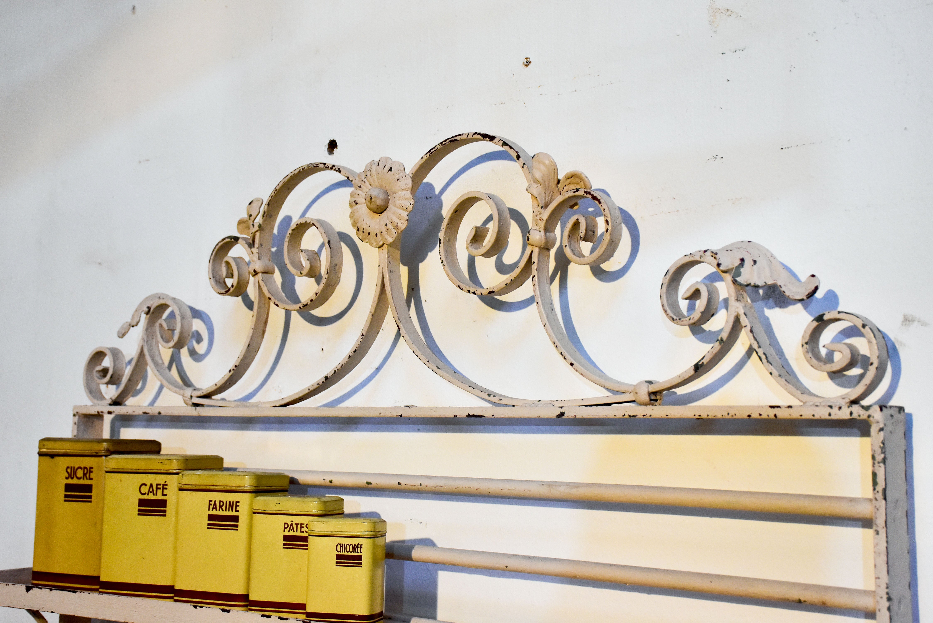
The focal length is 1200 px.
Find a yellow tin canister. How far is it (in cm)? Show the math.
Position in the image: (73, 508)
Opposite edges: (54, 585), (89, 439)
Apparent size = sqrt((89 - 54)^2 + (585 - 439)^2) = 150 px
Actual size: about 18.2 cm
Depth = focal length * actual size / apparent size = 1200 * 18.2 / 150 = 145.6 cm
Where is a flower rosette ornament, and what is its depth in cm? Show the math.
Position in the image: (381, 202)
Opposite edges: (372, 246), (388, 158)
Apparent size = sqrt((388 - 372)^2 + (246 - 158)^2) = 89 px
Actual size: about 10.8 cm
Depth = focal length * actual size / apparent size = 1200 * 10.8 / 89 = 145.6 cm
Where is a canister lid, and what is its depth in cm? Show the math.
Position in the image: (97, 447)
Opposite edges: (39, 447), (161, 447)
Apparent size = 161 - 39 = 122 px
Actual size: about 15.0 cm
Depth = focal length * actual size / apparent size = 1200 * 15.0 / 122 = 147.5 cm
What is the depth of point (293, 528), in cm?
131.7
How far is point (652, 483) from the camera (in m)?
1.294
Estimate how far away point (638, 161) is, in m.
1.357
